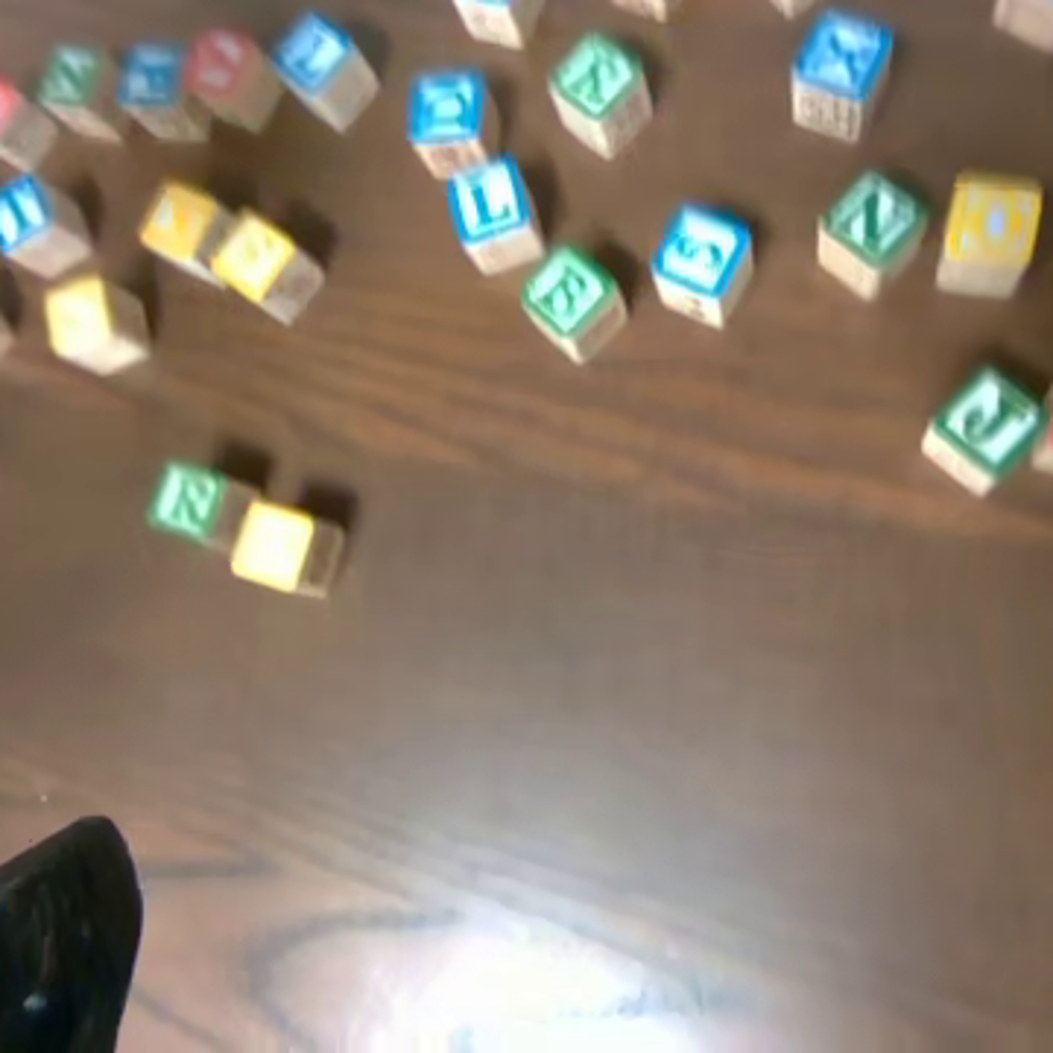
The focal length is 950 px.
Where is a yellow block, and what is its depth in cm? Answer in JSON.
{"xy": [993, 223], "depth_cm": 34.7}
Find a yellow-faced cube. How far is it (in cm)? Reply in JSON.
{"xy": [97, 317], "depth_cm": 42.3}
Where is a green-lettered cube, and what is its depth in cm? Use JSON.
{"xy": [987, 425], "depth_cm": 33.5}
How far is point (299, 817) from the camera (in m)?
0.40
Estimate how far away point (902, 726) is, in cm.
35.3
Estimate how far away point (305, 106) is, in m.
0.46
